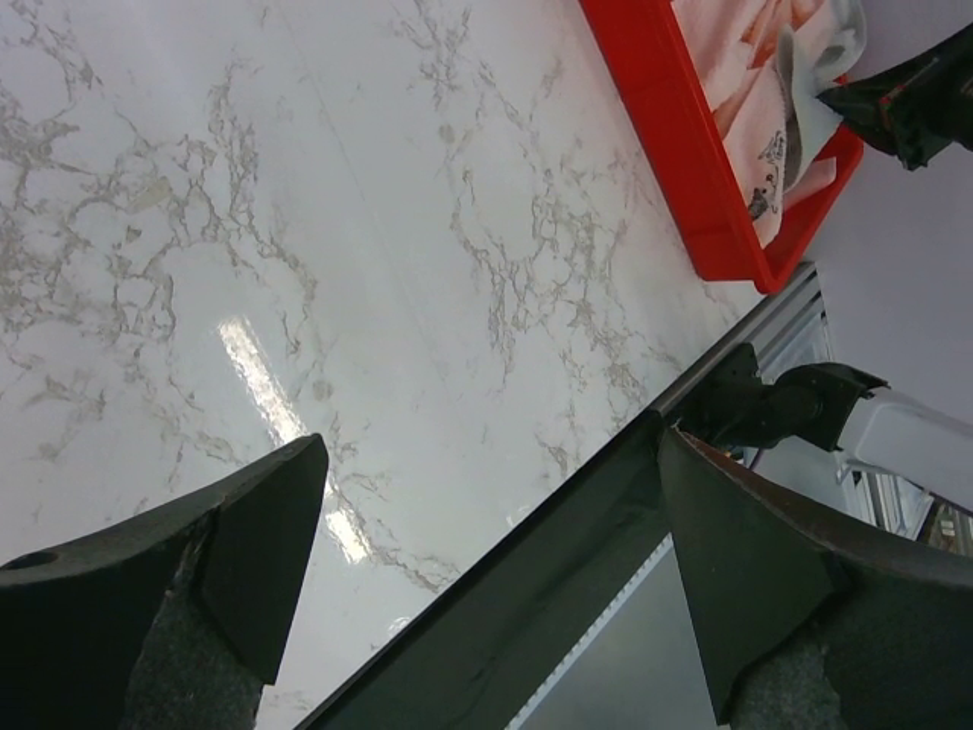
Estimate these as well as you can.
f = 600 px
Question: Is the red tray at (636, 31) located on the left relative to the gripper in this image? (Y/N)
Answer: N.

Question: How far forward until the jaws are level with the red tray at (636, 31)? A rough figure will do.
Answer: 42 cm.

